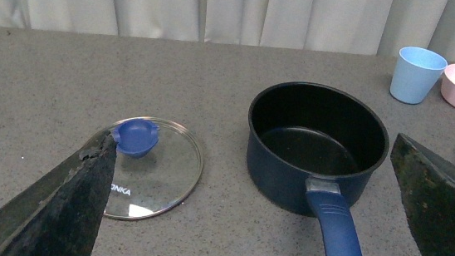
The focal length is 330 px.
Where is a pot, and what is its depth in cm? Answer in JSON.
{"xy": [317, 141], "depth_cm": 48.1}
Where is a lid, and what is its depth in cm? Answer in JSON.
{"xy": [159, 160], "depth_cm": 44.2}
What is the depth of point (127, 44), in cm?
71.4
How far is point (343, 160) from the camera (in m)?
0.454
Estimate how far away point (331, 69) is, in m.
0.681
